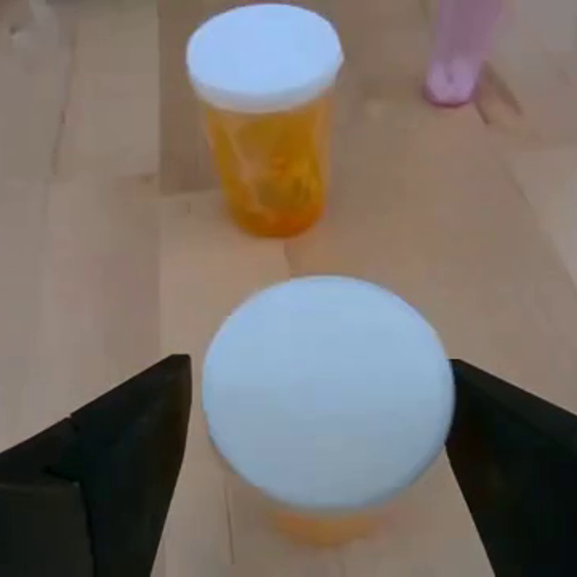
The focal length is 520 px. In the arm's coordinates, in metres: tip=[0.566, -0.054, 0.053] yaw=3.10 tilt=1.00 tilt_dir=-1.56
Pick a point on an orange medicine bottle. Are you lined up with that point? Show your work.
Orange medicine bottle: at (324, 399)
Spot straight below the gripper: (316, 384)
Gap right in the picture ≈ 0.000 m
Gap up in the picture ≈ -0.011 m
Picture right, in the arm's axes = (cos(yaw), sin(yaw)) = (cos(3.10), sin(3.10)) = (-0.999, 0.042)
Picture up, in the arm's axes = (-sin(yaw), cos(yaw)) = (-0.042, -0.999)
Move = gap right · picture right + gap up · picture up = 0.000 · (-0.999, 0.042) + (-0.011) · (-0.042, -0.999) = (0.000, 0.011) m
Target = tip + move = (0.566, -0.054) + (0.000, 0.011) = (0.566, -0.043) m
Length of the move = √(0.000² + 0.011²) = 0.011 m
Lined up (within 0.02 m)? 0.011 < 0.02, so yes
